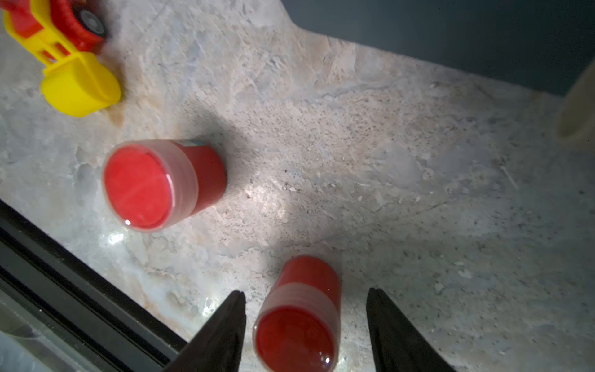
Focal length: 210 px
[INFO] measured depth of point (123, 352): 0.142m
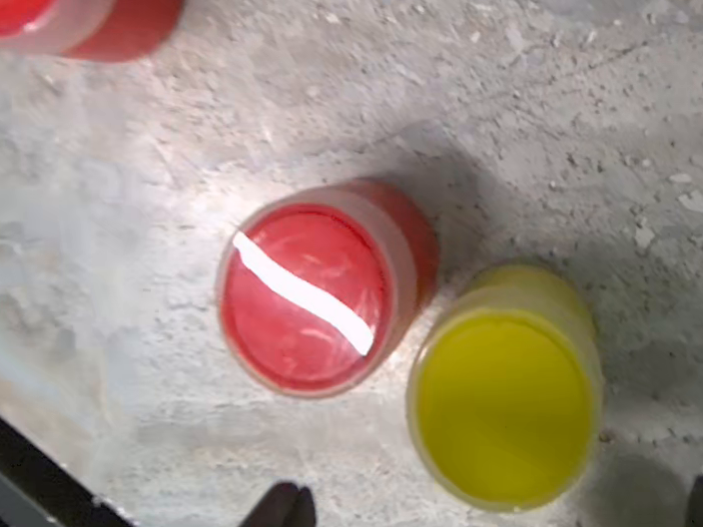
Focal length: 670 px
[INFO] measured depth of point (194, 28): 0.155m
